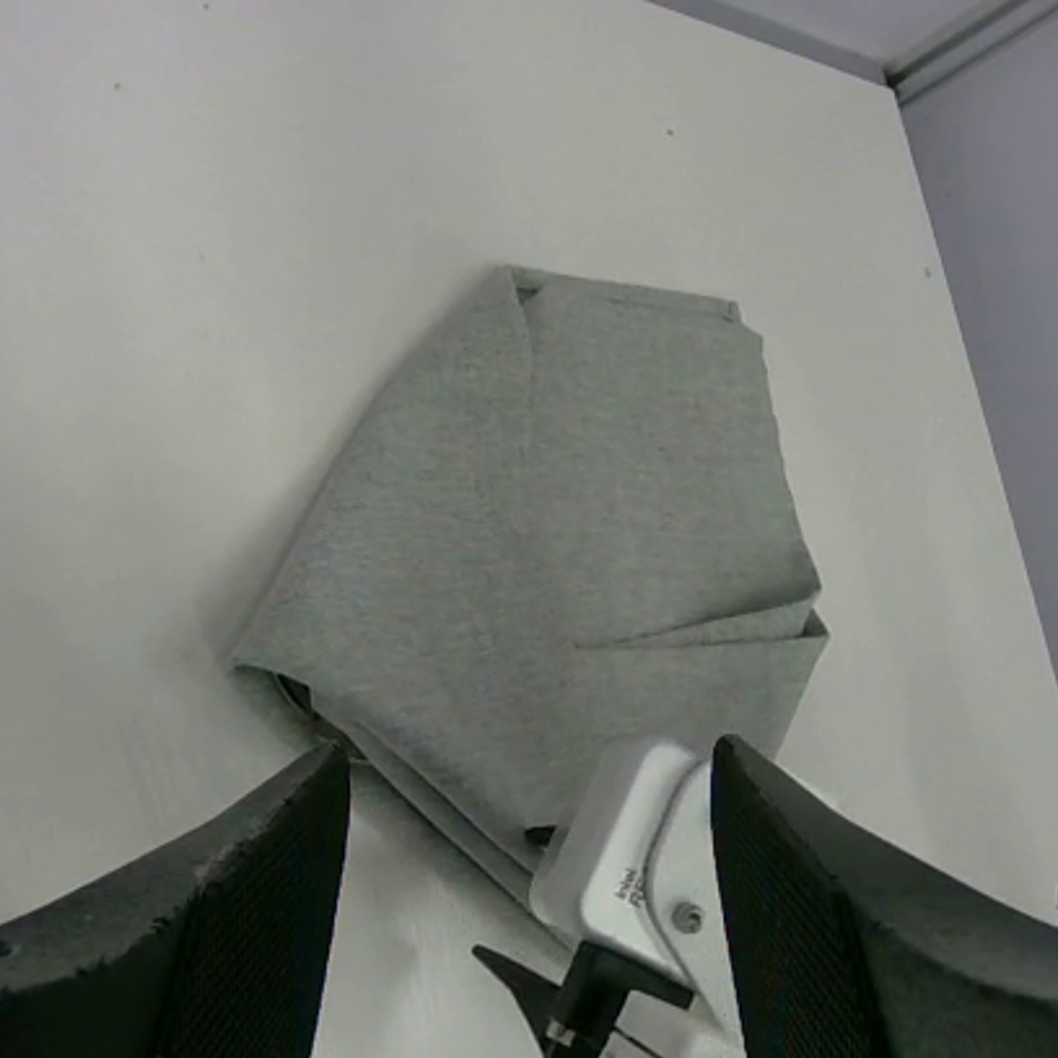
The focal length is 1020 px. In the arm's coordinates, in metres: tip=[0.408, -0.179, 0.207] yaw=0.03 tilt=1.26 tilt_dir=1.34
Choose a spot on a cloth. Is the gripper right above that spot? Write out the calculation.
Cloth: pixel (548, 564)
Where the gripper would land: (107, 842)
Error right in the image ≈ 0.165 m
Error up in the image ≈ 0.121 m
Image right, in the arm's axes = (cos(yaw), sin(yaw)) = (cos(0.03), sin(0.03)) = (1.000, 0.030)
Image up, in the arm's axes = (-sin(yaw), cos(yaw)) = (-0.030, 1.000)
Move = error right * image right + error up * image up = 0.165 * (1.000, 0.030) + 0.121 * (-0.030, 1.000) = (0.161, 0.126) m
Target = tip + move = (0.408, -0.179) + (0.161, 0.126) = (0.569, -0.053) m
Length of the move = sqrt(0.161^2 + 0.126^2) = 0.204 m
Lined up (within 0.02 m)? 0.204 >= 0.02, so no
